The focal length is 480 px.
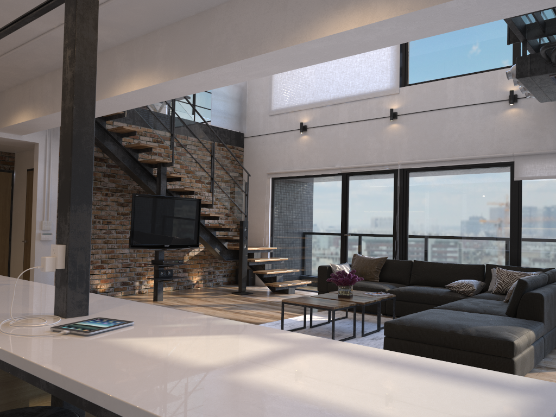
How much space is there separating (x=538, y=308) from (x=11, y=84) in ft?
19.5

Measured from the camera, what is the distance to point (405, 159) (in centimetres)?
732

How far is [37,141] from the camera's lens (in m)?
6.41

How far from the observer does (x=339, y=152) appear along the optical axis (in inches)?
318

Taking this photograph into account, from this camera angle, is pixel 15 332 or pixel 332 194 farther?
pixel 332 194

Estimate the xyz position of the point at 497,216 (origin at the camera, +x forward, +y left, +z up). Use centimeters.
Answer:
(653, -298, -1)

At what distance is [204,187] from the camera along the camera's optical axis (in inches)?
342

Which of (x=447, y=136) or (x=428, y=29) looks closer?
(x=428, y=29)

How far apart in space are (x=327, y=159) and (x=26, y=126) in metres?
4.58

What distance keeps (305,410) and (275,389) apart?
15 cm

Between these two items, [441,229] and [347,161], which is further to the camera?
[347,161]

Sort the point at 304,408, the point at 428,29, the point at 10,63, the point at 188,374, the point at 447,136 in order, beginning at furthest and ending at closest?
the point at 447,136 > the point at 10,63 > the point at 428,29 > the point at 188,374 > the point at 304,408

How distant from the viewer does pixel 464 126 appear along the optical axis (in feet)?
22.2

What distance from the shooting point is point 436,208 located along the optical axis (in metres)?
7.07

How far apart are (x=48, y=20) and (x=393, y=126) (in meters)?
5.16

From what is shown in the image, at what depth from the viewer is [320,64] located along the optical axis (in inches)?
330

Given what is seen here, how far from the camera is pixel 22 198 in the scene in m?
7.60

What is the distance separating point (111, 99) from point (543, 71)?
3.80 meters

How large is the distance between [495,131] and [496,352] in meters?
4.01

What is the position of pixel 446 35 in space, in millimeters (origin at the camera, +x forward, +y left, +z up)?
(7050, -2469, 2649)

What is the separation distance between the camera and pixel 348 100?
798cm

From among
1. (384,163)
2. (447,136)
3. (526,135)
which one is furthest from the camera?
(384,163)

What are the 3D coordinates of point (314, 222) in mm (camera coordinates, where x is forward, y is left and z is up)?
(8428, -632, -122)
